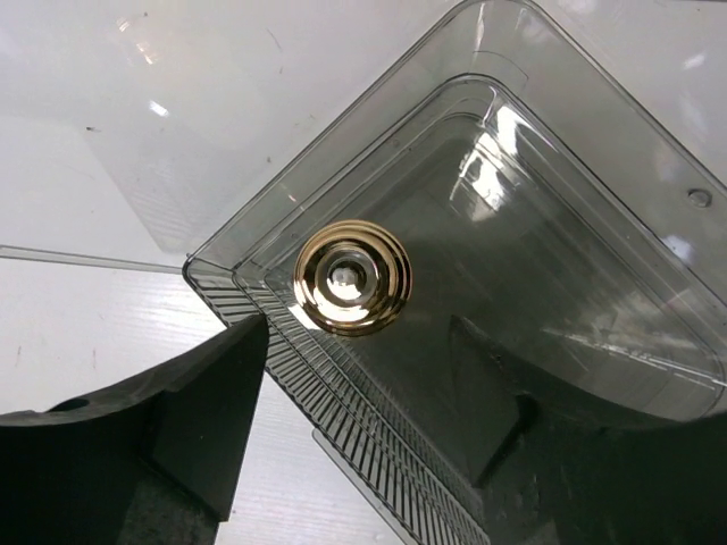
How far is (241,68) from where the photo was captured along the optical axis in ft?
1.147

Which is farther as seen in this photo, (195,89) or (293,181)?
(195,89)

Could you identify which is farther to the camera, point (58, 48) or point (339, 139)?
point (58, 48)

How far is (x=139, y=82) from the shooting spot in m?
0.355

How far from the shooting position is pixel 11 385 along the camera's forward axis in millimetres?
350

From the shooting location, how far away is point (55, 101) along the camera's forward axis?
1.182 feet

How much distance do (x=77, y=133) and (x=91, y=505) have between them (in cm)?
38.5

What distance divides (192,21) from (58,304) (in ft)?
0.824

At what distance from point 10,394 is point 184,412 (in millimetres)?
370

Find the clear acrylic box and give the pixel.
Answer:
(545, 227)

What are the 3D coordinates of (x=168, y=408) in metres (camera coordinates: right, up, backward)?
(-0.037, -0.025, -0.080)

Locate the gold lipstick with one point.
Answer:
(353,276)

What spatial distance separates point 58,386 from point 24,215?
0.463 ft

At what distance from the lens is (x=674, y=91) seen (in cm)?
32.5

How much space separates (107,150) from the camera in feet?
1.164

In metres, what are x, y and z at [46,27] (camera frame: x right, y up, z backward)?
(-0.270, 0.199, -0.364)

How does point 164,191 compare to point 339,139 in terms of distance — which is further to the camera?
point 164,191

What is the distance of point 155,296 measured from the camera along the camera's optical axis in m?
0.345

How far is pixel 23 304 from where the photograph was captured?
0.353 m
